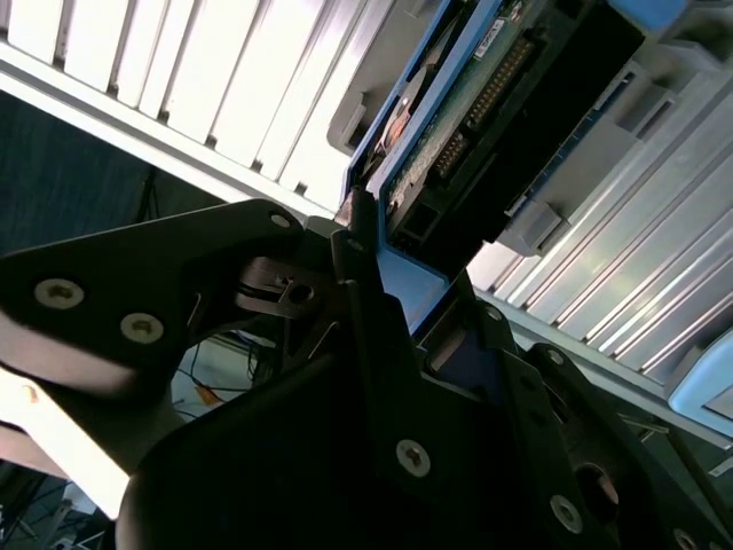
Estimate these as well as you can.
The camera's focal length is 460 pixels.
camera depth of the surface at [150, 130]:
14.1 in
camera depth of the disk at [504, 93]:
4.6 in
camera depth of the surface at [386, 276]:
5.3 in
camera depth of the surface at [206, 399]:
58.5 in
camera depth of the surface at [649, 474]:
3.6 in
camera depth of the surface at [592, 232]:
15.4 in
